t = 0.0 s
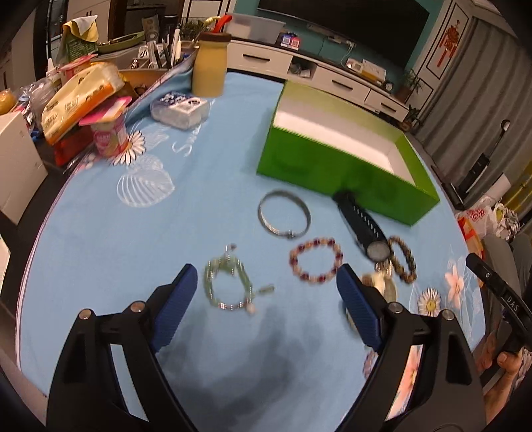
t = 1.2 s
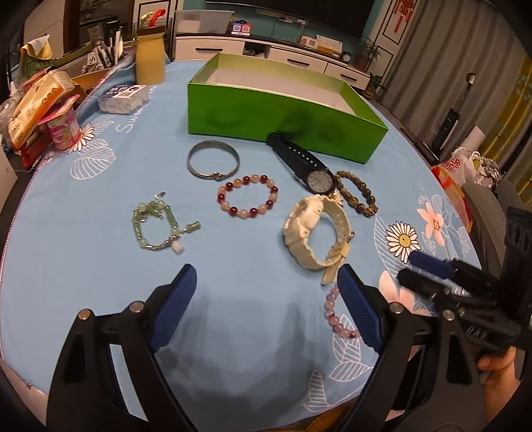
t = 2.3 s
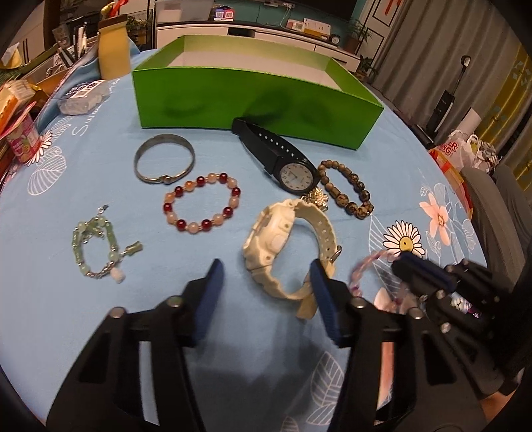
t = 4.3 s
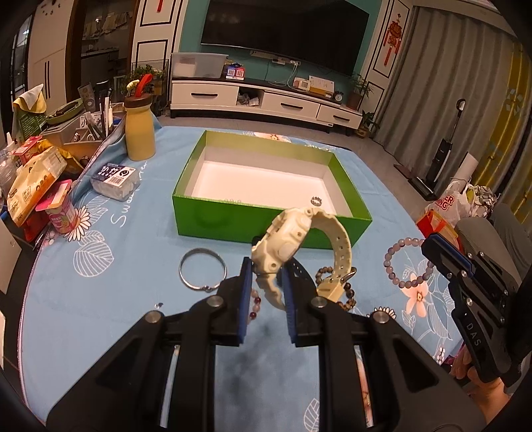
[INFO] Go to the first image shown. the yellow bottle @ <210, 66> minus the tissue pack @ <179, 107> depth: 2 inches
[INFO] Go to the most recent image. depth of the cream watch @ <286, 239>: 4 inches
